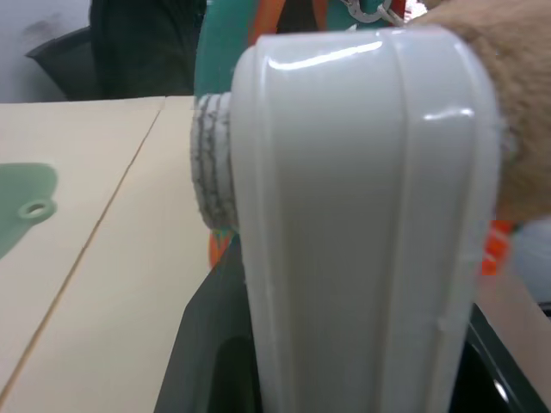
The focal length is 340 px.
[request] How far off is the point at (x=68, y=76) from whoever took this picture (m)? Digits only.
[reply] 0.832
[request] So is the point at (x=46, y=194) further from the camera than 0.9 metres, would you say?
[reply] No
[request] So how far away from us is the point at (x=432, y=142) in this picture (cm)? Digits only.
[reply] 5.4
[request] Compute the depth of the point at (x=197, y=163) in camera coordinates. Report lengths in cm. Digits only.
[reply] 6.2
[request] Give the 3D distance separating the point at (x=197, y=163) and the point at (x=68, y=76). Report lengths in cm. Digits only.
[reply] 97.1
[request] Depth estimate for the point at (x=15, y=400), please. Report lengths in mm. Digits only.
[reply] 237
